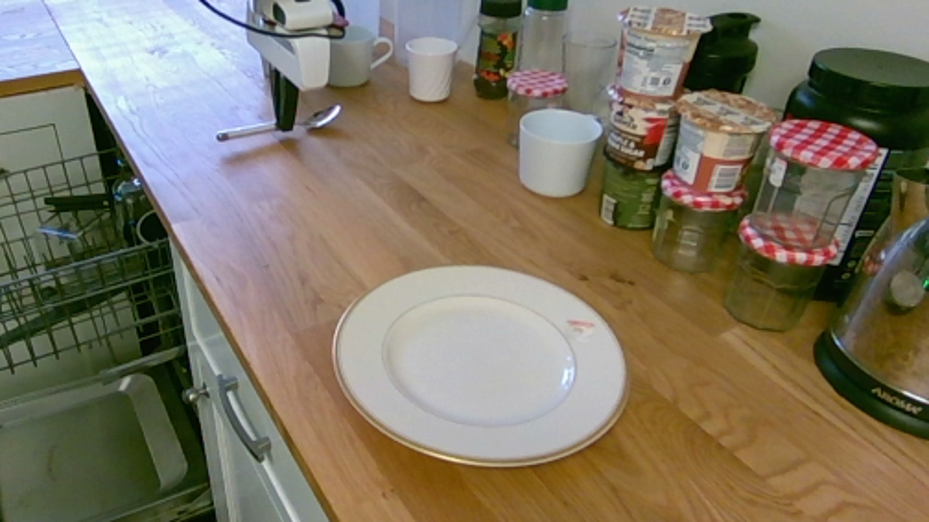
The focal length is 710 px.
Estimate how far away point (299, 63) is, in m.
0.896
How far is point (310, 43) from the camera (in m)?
0.893
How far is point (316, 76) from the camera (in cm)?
91.4
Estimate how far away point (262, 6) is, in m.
0.909
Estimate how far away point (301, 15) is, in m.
0.877
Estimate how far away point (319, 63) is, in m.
0.908
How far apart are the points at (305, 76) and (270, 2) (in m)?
0.101
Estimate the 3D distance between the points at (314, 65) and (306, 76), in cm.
1.7
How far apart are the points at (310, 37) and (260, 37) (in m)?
0.142
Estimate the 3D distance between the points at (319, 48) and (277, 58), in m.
0.090
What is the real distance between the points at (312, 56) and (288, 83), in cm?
9.8
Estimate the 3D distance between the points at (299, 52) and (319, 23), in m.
0.045
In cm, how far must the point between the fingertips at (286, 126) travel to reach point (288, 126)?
1.2
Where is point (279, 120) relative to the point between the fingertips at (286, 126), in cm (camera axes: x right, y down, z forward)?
-1.0, -0.7, -0.6
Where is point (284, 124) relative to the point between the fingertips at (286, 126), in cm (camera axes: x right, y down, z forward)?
-0.1, 0.0, -1.7
